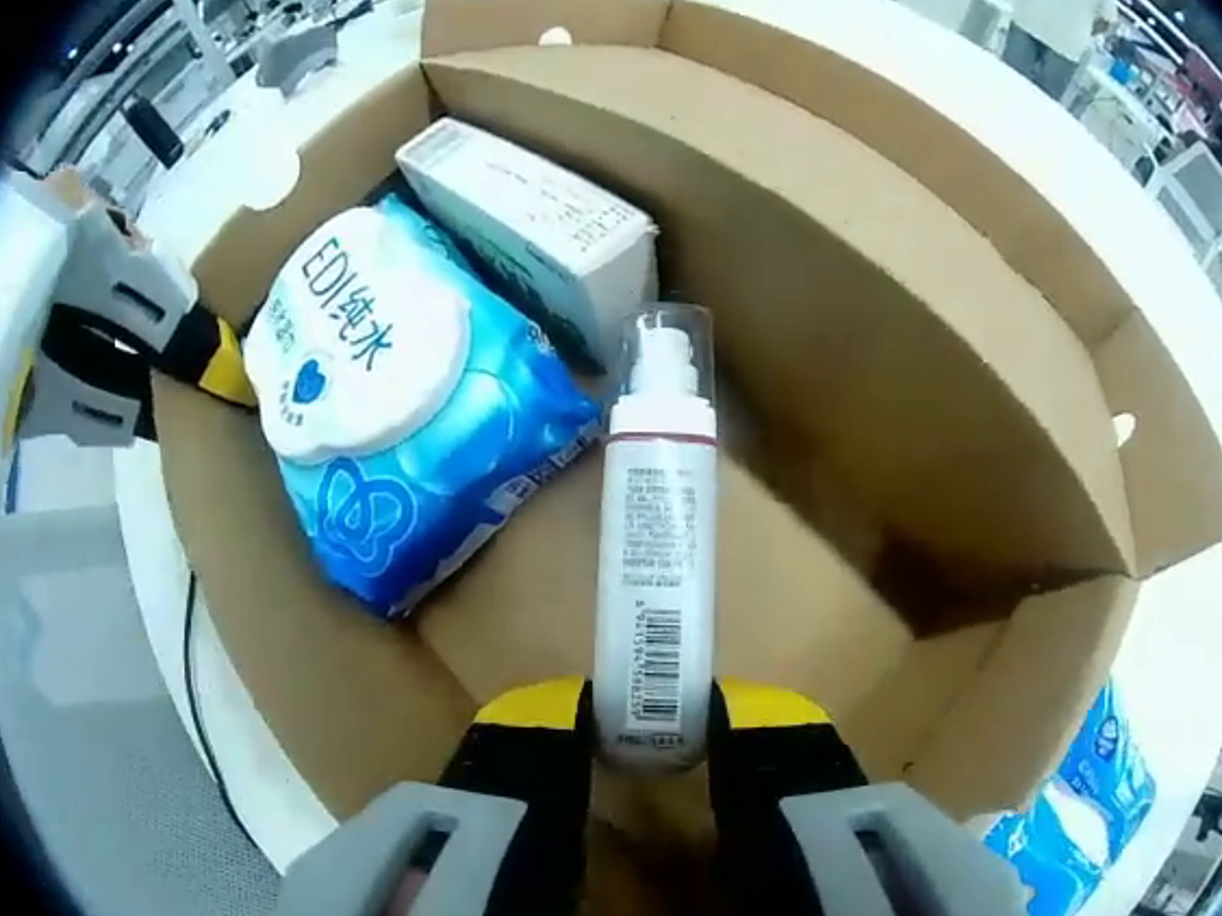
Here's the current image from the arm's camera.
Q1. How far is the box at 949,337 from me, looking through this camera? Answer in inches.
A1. 2.7 in.

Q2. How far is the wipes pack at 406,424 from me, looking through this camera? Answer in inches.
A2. 4.1 in.

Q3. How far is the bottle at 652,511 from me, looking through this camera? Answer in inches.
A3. 4.1 in.

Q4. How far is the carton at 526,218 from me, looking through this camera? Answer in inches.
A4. 4.3 in.

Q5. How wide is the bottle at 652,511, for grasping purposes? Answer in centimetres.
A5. roughly 2.7 cm

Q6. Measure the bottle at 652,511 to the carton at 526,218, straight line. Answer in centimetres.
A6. I get 8.6 cm.

